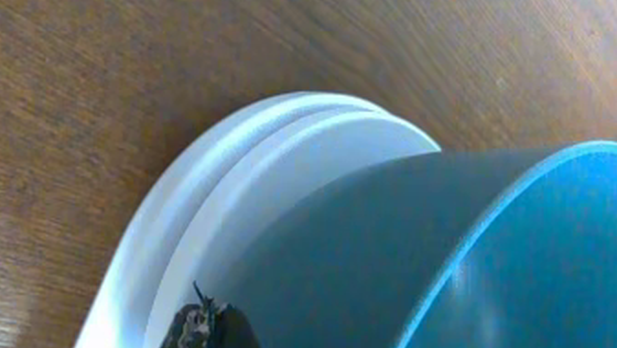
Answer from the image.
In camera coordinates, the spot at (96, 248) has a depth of 17 centimetres.
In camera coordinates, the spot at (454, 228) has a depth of 10 centimetres.
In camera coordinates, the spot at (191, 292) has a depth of 16 centimetres.
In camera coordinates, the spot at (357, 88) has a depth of 24 centimetres.
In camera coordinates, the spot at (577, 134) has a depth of 39 centimetres.
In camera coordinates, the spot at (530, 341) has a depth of 21 centimetres.
